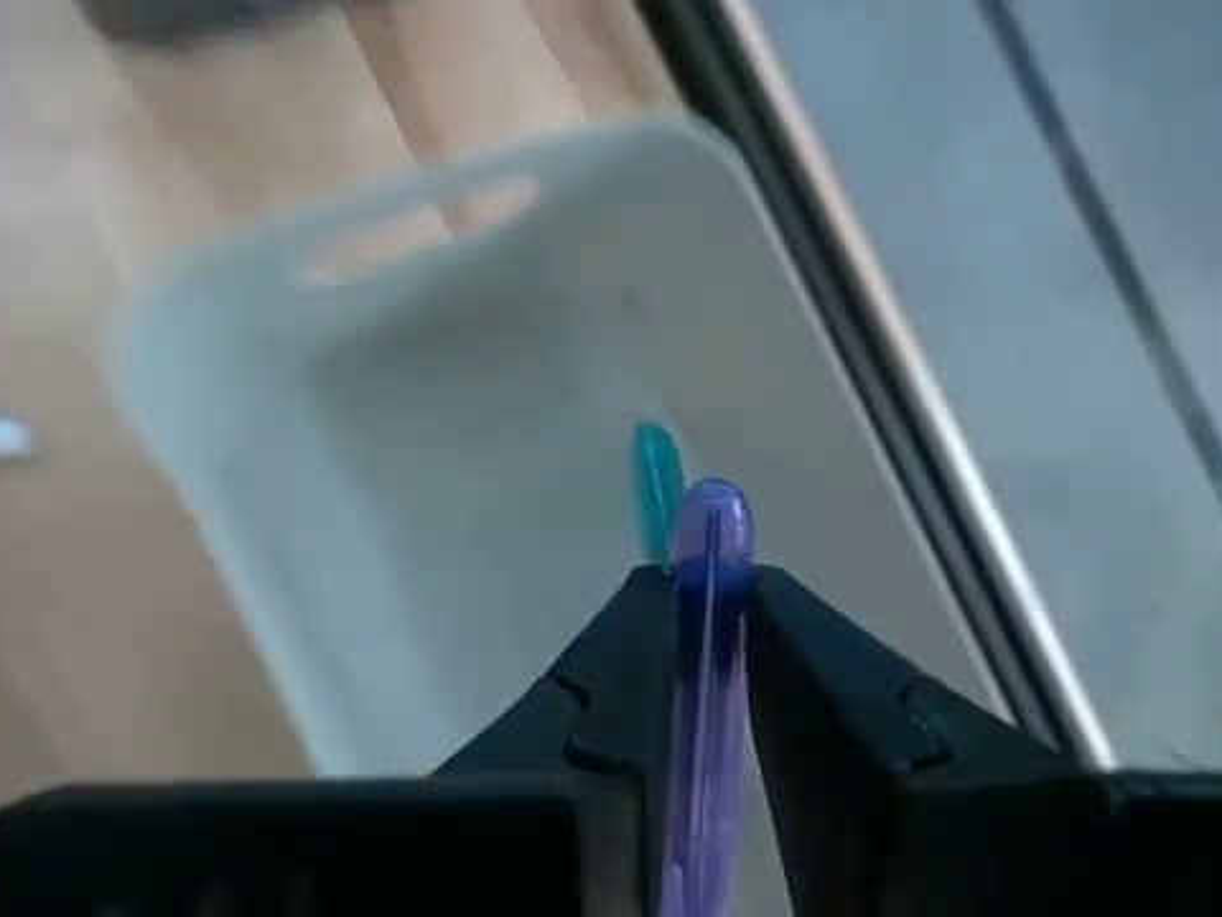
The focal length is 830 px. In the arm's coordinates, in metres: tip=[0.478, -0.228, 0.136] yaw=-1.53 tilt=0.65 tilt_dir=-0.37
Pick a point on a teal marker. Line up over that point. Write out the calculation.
Teal marker: at (655, 485)
Spot straight below the gripper: (537, 626)
Gap right in the picture: about 0.033 m
Gap up in the picture: about 0.042 m
Picture right, in the arm's axes = (cos(yaw), sin(yaw)) = (cos(-1.53), sin(-1.53)) = (0.041, -0.999)
Picture up, in the arm's axes = (-sin(yaw), cos(yaw)) = (0.999, 0.041)
Move = gap right * picture right + gap up * picture up = 0.033 * (0.041, -0.999) + 0.042 * (0.999, 0.041) = (0.043, -0.031) m
New position = tip + move = (0.478, -0.228) + (0.043, -0.031) = (0.521, -0.259) m
Distance to move = sqrt(0.043^2 + (-0.031)^2) = 0.053 m
Lined up before moving (within 0.02 m)? 0.053 >= 0.02, so no
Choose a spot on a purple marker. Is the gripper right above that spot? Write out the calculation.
Purple marker: at (703, 650)
Spot straight below the gripper: (537, 626)
Gap right in the picture: about -0.004 m
Gap up in the picture: about -0.007 m
Picture right, in the arm's axes = (cos(yaw), sin(yaw)) = (cos(-1.53), sin(-1.53)) = (0.041, -0.999)
Picture up, in the arm's axes = (-sin(yaw), cos(yaw)) = (0.999, 0.041)
Move = gap right * picture right + gap up * picture up = -0.004 * (0.041, -0.999) + (-0.007) * (0.999, 0.041) = (-0.007, 0.004) m
New position = tip + move = (0.478, -0.228) + (-0.007, 0.004) = (0.471, -0.224) m
Distance to move = sqrt((-0.007)^2 + 0.004^2) = 0.008 m
Lined up (within 0.02 m)? 0.008 < 0.02, so yes
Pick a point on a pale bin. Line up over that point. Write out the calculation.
Pale bin: at (546, 431)
Spot straight below the gripper: (537, 626)
Gap right in the picture: about 0.000 m
Gap up in the picture: about 0.056 m
Picture right, in the arm's axes = (cos(yaw), sin(yaw)) = (cos(-1.53), sin(-1.53)) = (0.041, -0.999)
Picture up, in the arm's axes = (-sin(yaw), cos(yaw)) = (0.999, 0.041)
Move = gap right * picture right + gap up * picture up = 0.000 * (0.041, -0.999) + 0.056 * (0.999, 0.041) = (0.056, 0.002) m
New position = tip + move = (0.478, -0.228) + (0.056, 0.002) = (0.534, -0.226) m
Distance to move = sqrt(0.056^2 + 0.002^2) = 0.056 m
Lined up before moving (within 0.02 m)? 0.056 >= 0.02, so no
